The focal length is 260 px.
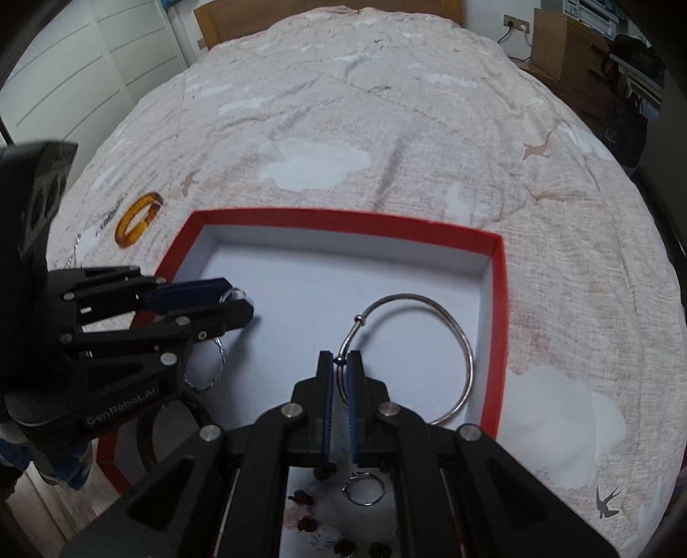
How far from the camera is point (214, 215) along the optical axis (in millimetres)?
162

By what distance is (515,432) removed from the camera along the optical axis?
9.4 centimetres

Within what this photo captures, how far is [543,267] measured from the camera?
132 mm

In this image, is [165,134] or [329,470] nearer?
[329,470]

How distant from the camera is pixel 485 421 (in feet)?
0.279

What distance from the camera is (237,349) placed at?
0.487ft

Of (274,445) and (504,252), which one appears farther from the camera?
(504,252)

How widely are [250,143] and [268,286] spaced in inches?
7.94

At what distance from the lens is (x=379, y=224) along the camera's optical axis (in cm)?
13.2

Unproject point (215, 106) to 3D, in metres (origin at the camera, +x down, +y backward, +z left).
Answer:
(-0.364, -0.388, 0.248)

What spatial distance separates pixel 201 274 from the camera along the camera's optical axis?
18.2 cm

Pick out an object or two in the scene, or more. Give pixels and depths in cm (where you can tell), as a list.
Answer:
- beaded string (308, 524)
- small ring (364, 489)
- red box (498, 309): 10.4 cm
- thin silver wire bangle (446, 326)

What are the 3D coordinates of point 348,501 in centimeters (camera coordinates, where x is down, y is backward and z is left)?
(10.5, -9.8, -0.4)

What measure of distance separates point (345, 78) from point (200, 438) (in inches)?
20.11

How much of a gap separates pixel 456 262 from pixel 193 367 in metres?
0.173

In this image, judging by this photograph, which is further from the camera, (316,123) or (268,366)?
(316,123)

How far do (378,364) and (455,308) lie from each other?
5.2 cm

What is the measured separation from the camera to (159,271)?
0.151m
